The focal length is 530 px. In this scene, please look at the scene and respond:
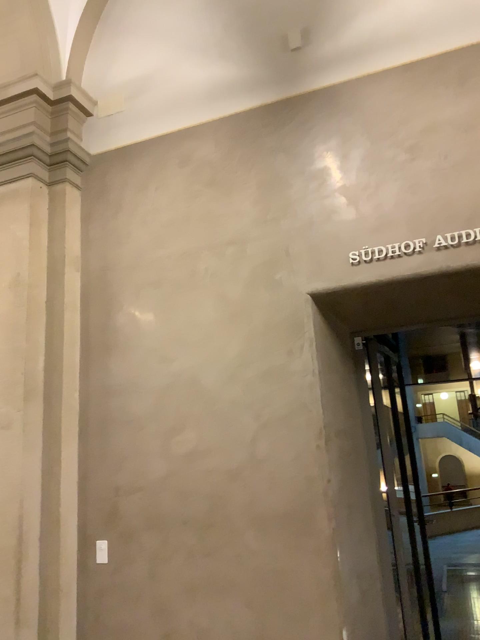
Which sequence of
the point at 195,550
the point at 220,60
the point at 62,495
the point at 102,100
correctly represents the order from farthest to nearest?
the point at 102,100, the point at 220,60, the point at 62,495, the point at 195,550

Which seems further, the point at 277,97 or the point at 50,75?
the point at 50,75

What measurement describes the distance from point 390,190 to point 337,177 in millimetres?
368

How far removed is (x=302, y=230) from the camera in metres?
3.62

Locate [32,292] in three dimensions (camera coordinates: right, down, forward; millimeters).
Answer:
(-1529, -153, 3941)

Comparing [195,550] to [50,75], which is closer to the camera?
[195,550]

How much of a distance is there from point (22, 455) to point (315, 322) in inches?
86.8

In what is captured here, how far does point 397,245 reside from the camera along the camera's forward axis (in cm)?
336

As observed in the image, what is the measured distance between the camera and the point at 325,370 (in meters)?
3.46

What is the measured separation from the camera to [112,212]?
4238 mm

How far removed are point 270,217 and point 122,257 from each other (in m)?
1.20

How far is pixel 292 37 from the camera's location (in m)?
3.99

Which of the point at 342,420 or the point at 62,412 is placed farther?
the point at 62,412

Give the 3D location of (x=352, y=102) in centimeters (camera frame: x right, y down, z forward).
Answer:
(79, -146, 369)

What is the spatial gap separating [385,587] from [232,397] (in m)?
1.69

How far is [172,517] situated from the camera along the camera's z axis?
11.5 feet

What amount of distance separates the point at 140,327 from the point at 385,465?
2.25m

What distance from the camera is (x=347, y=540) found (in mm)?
3307

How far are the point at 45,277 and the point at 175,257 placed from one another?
1.00 meters

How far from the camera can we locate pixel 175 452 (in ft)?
11.8

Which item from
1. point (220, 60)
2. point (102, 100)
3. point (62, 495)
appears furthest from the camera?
point (102, 100)

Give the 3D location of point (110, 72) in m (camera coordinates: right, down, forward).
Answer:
(-1.10, -2.06, 4.55)

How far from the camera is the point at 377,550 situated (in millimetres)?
3586
